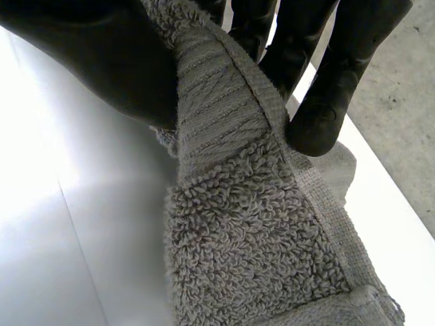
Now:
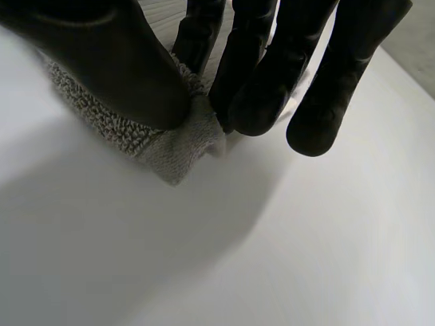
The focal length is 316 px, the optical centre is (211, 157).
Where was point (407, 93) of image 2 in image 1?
out of view
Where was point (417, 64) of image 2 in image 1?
out of view
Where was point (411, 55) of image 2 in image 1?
out of view
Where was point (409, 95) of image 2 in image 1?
out of view
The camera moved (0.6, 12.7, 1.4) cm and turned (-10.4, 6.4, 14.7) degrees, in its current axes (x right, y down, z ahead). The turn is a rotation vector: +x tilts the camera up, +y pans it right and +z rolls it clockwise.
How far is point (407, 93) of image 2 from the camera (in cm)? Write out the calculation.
Same point in image 1: out of view, so can't triangulate
Depth by eye ≈ 49.4 cm
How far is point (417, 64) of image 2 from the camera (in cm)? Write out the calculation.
Same point in image 1: out of view, so can't triangulate
Depth by eye ≈ 53.8 cm
